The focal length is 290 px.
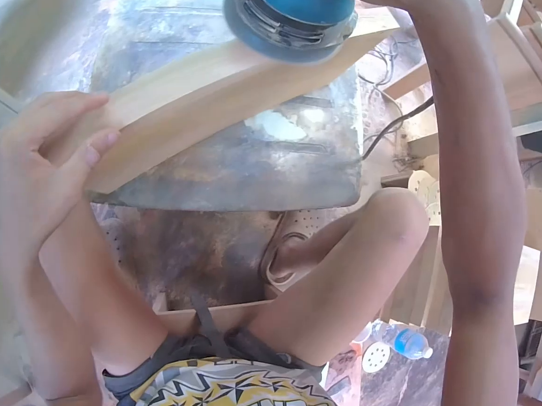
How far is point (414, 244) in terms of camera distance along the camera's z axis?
34.7 cm

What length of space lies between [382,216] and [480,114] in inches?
9.88

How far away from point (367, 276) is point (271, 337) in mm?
195

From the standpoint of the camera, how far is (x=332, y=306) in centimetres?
38.1

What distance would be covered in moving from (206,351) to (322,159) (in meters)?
0.36

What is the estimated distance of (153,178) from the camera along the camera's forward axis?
1.266 feet

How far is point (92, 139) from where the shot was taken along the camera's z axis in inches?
6.88

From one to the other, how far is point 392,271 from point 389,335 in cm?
61.1

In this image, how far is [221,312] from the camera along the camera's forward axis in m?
0.54

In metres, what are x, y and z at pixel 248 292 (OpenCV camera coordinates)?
(-0.060, 0.240, 0.753)

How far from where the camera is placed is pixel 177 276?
2.340 feet

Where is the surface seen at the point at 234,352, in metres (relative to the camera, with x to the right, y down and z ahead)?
(-0.061, 0.244, 0.426)

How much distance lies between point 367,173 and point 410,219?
570mm

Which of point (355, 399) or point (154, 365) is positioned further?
point (355, 399)

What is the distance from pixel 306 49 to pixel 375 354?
951mm

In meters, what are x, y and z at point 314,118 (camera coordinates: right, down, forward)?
(0.071, -0.138, 0.457)

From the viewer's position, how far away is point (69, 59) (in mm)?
629

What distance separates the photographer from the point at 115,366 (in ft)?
1.14

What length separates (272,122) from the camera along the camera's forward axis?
437 millimetres
